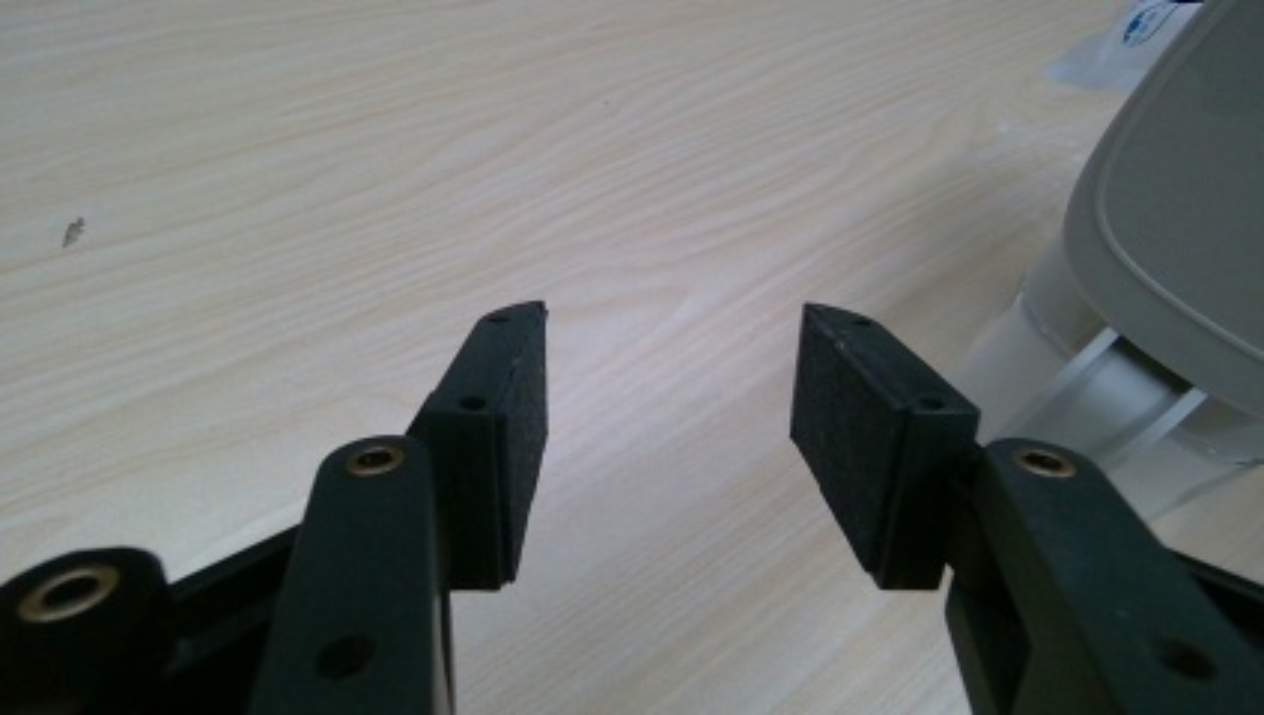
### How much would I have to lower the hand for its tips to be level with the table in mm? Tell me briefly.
I'd estimate 101 millimetres.

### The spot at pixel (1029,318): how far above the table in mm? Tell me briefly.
It's 65 millimetres up.

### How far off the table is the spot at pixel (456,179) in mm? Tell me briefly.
Its height is 0 millimetres.

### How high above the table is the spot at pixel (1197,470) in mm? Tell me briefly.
Its height is 58 millimetres.

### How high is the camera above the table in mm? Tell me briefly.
The camera is at 190 millimetres.

